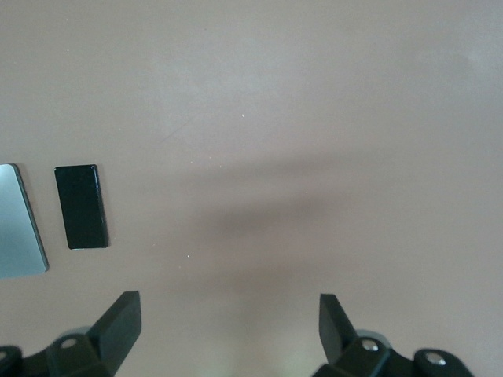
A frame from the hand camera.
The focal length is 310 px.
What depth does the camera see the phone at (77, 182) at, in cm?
Around 54.6 cm.

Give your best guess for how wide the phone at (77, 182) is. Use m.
Approximately 0.077 m.

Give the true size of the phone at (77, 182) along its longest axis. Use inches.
It's about 6.2 in long.

